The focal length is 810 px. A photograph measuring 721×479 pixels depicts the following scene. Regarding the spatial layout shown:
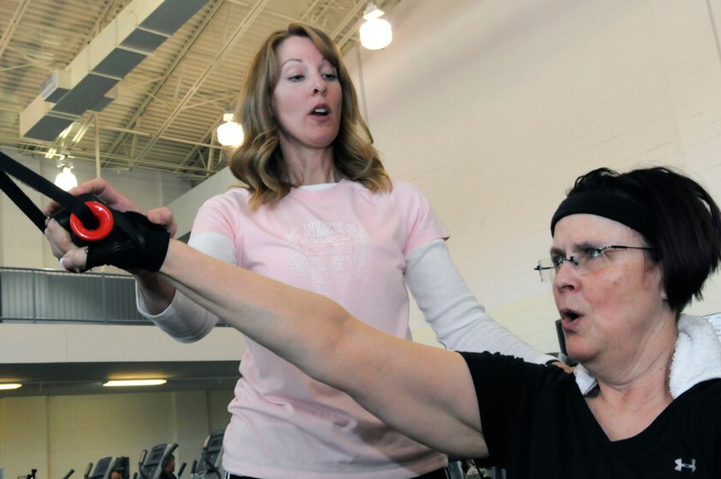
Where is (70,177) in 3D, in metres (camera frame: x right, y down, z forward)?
(-4.25, -0.90, 11.91)

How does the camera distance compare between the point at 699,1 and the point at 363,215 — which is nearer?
the point at 363,215

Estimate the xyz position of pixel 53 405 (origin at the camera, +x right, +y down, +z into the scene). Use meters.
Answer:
(-5.79, 3.13, 15.38)

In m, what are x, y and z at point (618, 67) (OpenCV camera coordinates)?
(2.66, -1.77, 8.40)

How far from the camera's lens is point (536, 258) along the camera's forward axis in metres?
8.99

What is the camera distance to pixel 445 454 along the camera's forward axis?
146 cm

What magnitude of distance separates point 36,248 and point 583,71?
34.1 feet

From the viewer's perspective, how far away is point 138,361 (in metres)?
11.8

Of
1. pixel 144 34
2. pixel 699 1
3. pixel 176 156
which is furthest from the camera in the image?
pixel 176 156

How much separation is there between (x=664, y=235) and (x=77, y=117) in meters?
10.8

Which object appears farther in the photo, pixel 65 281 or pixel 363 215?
pixel 65 281

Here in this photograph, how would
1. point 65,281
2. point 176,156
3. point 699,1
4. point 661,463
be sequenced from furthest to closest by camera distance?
1. point 176,156
2. point 65,281
3. point 699,1
4. point 661,463

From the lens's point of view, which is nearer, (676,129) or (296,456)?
(296,456)

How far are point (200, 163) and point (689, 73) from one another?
37.1 feet

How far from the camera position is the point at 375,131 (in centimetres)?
1184

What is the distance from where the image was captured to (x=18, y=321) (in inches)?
438

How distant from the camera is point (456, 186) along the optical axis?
10194 millimetres

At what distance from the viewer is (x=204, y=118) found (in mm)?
14904

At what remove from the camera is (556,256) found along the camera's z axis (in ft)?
4.62

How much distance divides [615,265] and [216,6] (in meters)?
11.5

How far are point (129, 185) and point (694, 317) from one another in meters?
16.0

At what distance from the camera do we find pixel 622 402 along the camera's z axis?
131cm

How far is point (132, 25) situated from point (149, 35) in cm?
23
